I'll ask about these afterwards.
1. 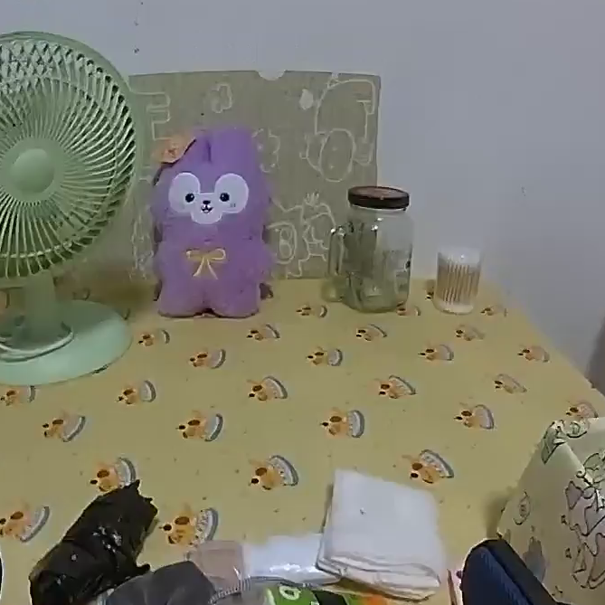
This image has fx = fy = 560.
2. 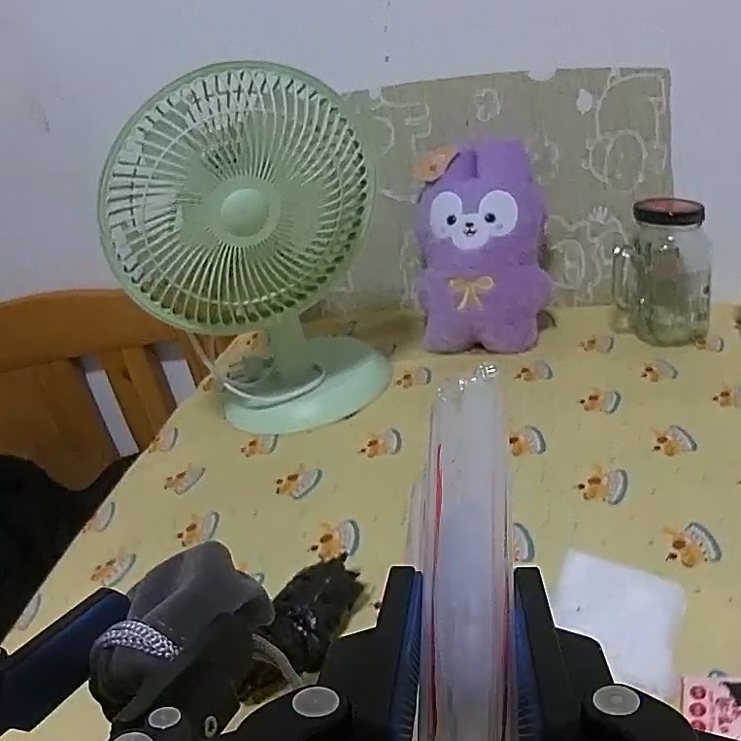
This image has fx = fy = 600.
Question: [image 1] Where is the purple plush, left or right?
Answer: left

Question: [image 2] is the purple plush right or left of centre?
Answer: right

